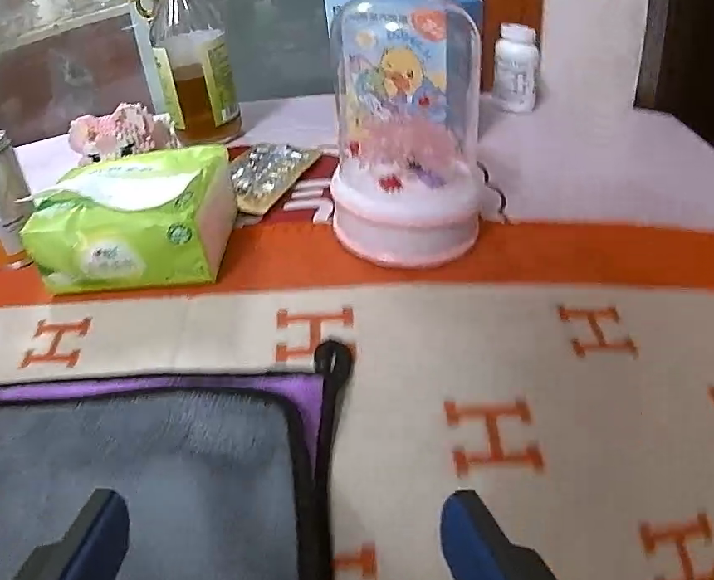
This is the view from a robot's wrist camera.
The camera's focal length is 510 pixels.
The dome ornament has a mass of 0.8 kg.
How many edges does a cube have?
Twelve edges

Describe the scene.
A table is covered with a beige and orange cloth patterned with the letter H, and a grey cloth with black and purple edging lies on it. Further back are a green tissue pack, a blister pack, a clear dome on a pale base, a bottle of amber liquid and a small white bottle. Two dark gripper fingers show at the bottom edge.

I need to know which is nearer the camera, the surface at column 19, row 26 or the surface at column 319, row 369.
The surface at column 319, row 369, it seems.

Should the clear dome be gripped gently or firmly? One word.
Gently

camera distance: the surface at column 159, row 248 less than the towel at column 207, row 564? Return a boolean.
false

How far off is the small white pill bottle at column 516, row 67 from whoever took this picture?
I'd estimate 52.5 cm.

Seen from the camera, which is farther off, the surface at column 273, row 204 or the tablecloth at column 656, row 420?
The surface at column 273, row 204 is deeper.

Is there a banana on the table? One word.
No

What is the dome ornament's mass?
The dome ornament's mass is 0.8 kg.

